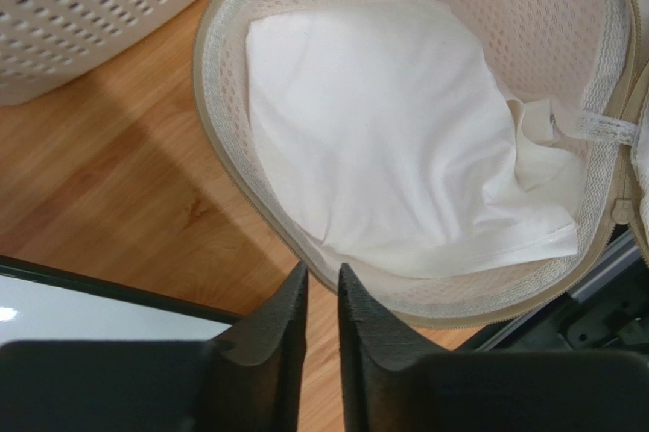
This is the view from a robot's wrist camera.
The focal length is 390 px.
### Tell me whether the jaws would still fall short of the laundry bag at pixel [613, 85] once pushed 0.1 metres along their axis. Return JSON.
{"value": false}

